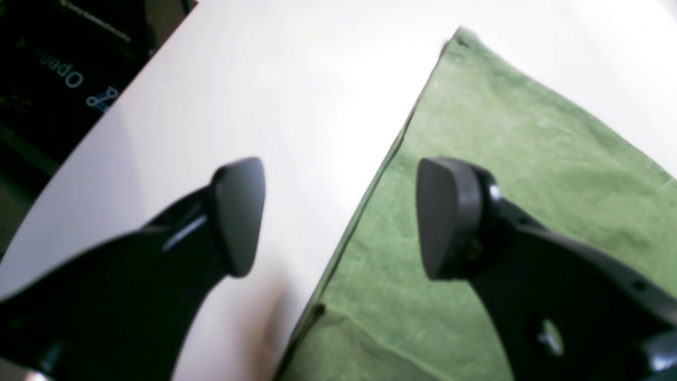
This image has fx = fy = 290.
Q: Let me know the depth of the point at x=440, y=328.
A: About 21.4 centimetres from the camera.
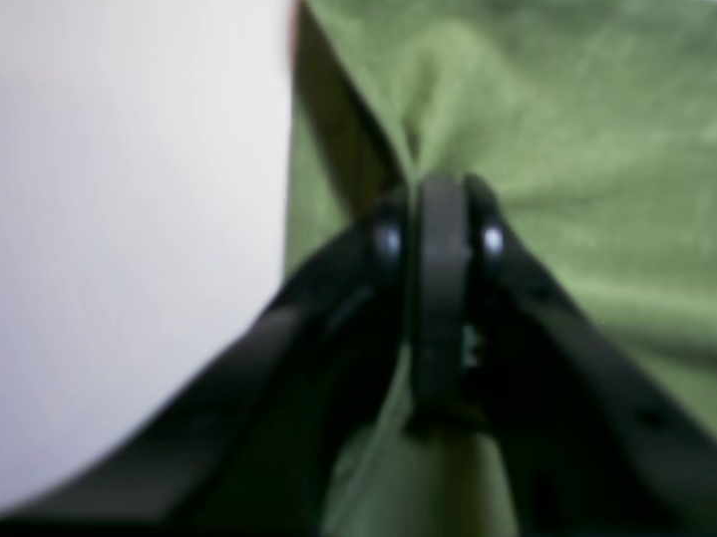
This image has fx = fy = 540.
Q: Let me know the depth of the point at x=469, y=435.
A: About 11.2 centimetres from the camera.
